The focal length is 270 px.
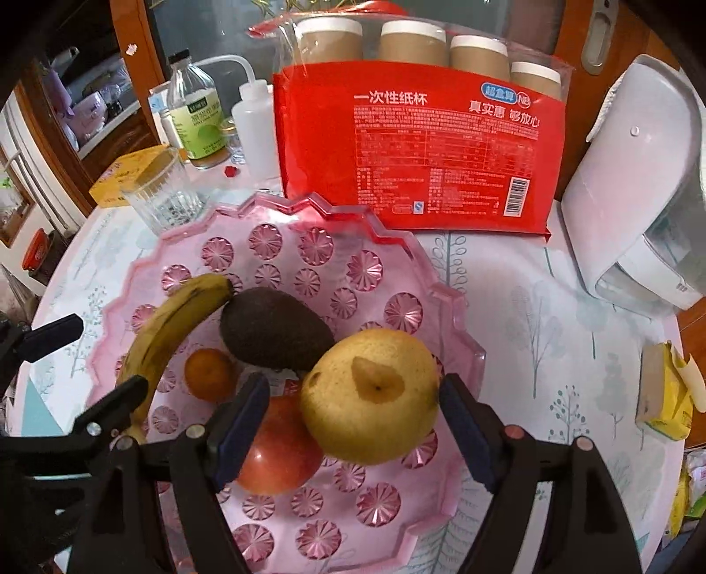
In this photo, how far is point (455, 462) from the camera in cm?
11.4

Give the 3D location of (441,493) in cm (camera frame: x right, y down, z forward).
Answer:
(4.4, 9.6, 10.7)

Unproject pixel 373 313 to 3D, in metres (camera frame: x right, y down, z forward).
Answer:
(0.014, 0.007, 0.192)

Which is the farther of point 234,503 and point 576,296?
point 576,296

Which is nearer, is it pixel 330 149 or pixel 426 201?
pixel 330 149

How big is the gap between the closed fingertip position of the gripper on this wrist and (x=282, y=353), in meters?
0.059

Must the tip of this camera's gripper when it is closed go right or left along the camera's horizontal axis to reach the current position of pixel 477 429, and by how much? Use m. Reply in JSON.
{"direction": "right", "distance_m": 0.039}

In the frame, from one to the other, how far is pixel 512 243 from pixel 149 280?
0.359 meters

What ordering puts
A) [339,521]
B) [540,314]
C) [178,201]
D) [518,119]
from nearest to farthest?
[339,521] → [518,119] → [540,314] → [178,201]

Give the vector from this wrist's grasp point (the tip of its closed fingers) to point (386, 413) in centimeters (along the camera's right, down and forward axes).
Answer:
(1.3, 0.9, -2.4)

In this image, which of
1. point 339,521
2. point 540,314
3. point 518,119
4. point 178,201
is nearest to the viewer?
point 339,521

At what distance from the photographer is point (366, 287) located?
0.194 m

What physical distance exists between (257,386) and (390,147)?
0.185m

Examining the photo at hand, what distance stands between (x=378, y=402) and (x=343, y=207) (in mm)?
138

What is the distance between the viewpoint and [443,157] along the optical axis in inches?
7.32

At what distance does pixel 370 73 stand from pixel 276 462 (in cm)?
25.2

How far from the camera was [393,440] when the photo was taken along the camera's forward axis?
105 millimetres

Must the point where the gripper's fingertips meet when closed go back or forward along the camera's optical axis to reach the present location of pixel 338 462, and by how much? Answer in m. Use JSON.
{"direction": "forward", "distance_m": 0.028}

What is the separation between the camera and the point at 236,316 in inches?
6.51

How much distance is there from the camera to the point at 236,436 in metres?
0.075

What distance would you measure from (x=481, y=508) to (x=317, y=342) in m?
0.185

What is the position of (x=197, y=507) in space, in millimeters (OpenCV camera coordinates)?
(-37, 49, 42)

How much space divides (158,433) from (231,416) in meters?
0.137

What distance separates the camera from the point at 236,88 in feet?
0.879

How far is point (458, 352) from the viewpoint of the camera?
5.63 inches

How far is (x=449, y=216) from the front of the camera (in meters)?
0.224
